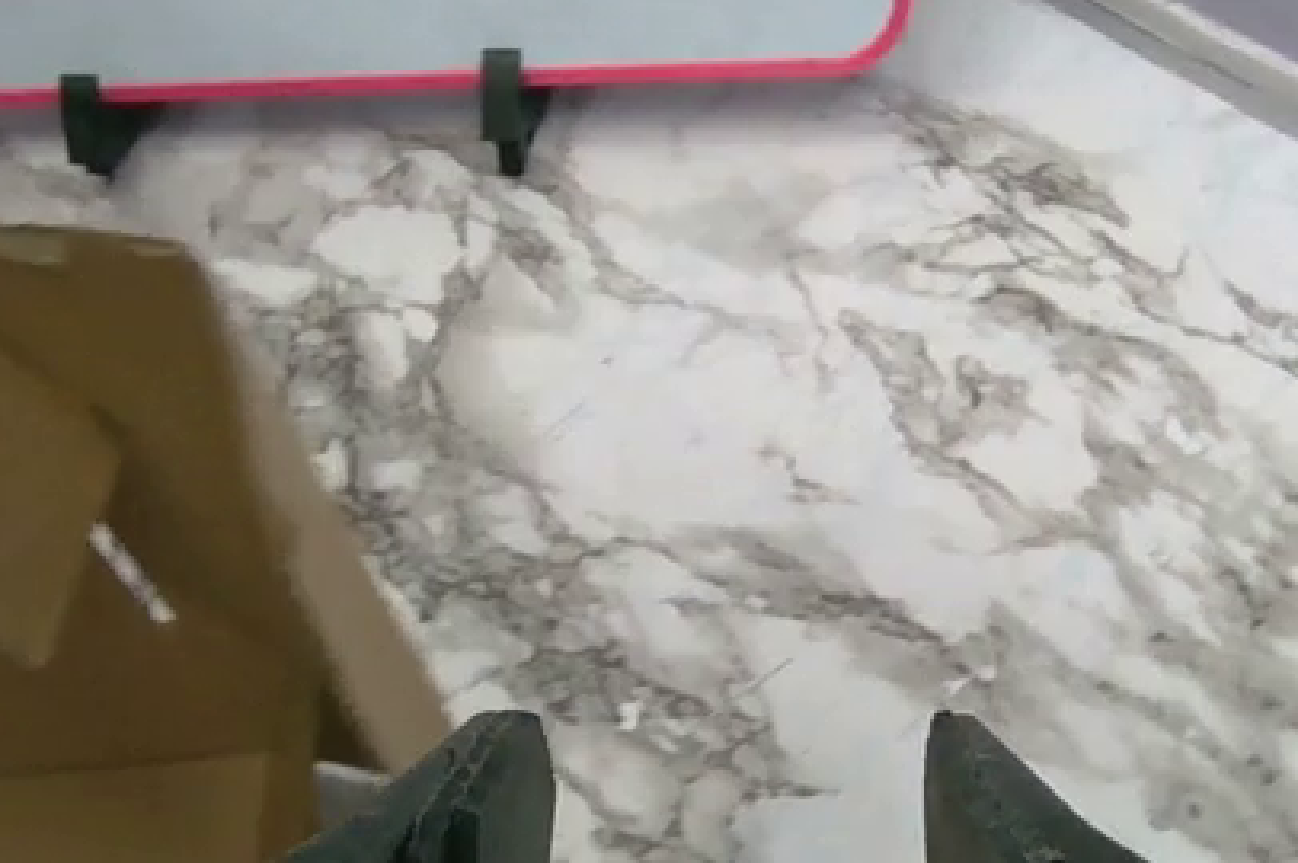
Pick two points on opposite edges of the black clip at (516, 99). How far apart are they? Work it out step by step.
Physical size: about 4.1 cm
Endpoints: (516, 49), (516, 174)
Size in pixels = 174 - 49 = 125 px
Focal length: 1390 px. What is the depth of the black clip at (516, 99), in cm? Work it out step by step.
Distance from the camera = focal length * physical size / size in pixels = 1390 * 4.1 / 125 = 45.6 cm
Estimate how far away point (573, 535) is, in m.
0.402
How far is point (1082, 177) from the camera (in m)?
0.470
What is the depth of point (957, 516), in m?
0.397
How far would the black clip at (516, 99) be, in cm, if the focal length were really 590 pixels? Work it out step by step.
Distance from the camera = focal length * physical size / size in pixels = 590 * 4.1 / 125 = 19.4 cm
